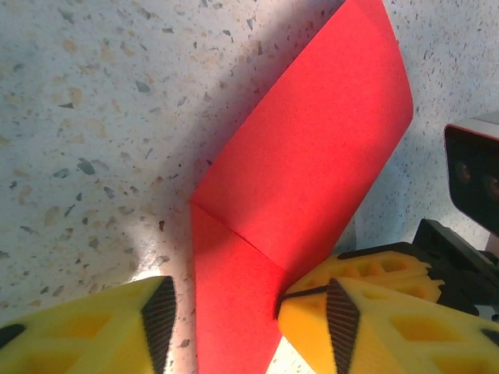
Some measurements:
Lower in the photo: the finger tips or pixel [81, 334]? pixel [81, 334]
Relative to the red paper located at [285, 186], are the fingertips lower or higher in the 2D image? lower
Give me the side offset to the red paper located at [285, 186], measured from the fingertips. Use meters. right: 0.014 meters
